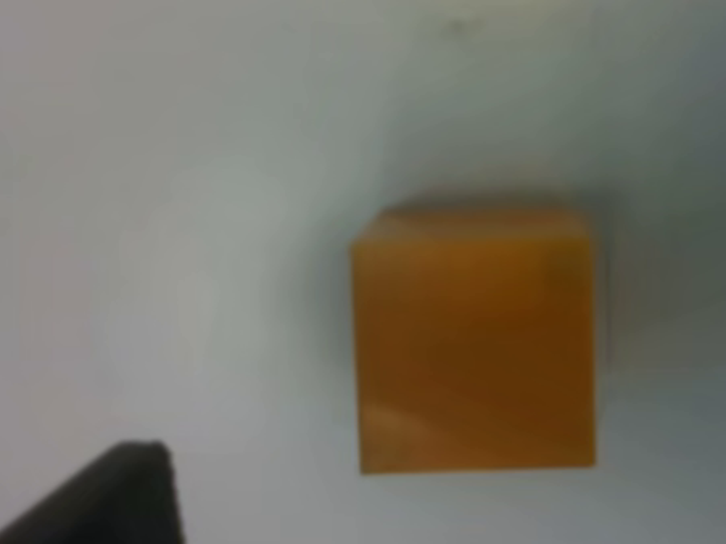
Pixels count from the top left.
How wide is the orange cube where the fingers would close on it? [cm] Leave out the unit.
4.0
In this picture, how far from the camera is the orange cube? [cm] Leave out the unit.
16.5
